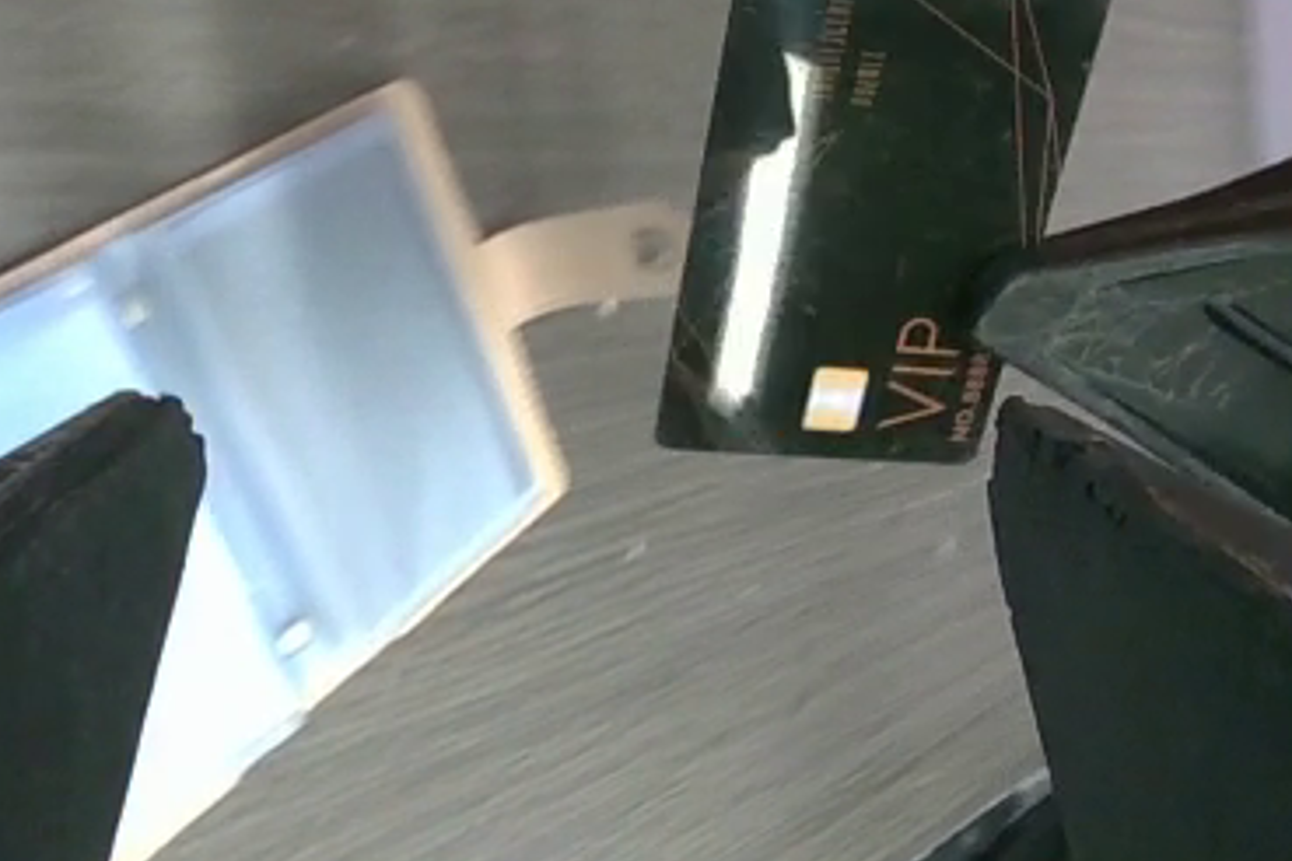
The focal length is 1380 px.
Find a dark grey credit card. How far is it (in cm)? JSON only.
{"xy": [908, 50], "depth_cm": 18.8}
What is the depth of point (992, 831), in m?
0.481
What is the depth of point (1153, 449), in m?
0.212
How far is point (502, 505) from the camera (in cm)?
31.1
